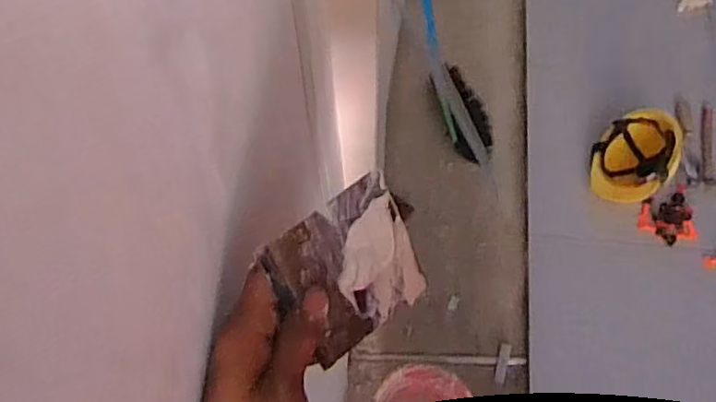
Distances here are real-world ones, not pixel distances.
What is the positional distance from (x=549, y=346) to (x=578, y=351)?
82mm

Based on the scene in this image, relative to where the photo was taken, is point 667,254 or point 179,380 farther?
point 667,254

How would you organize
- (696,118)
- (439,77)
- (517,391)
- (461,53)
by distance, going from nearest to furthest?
(517,391), (439,77), (696,118), (461,53)

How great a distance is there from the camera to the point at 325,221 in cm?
36.2

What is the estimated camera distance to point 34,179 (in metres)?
0.176

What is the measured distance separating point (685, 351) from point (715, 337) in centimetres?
8.3

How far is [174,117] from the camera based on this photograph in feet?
0.902

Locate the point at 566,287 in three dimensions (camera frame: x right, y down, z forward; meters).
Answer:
(0.581, 0.241, 1.729)

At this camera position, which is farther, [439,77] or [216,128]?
[439,77]

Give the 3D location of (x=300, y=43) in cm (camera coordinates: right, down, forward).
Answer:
(-5.0, -13.6, 53.3)

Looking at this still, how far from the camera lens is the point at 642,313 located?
5.548 feet

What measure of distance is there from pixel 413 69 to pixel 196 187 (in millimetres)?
1452

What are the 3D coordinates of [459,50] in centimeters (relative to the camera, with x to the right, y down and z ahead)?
(35.0, -51.8, 212.4)

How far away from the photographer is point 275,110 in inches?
18.58

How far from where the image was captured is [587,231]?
1.731 m

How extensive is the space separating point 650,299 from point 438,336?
609mm

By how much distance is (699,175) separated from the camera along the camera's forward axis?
173.9 centimetres

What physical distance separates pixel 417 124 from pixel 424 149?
0.075 meters

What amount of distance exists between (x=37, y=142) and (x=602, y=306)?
1.750m

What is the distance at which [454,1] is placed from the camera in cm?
213.0

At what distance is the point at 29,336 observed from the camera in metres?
0.185

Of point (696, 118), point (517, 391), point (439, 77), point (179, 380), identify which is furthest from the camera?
point (696, 118)

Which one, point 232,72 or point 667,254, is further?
point 667,254
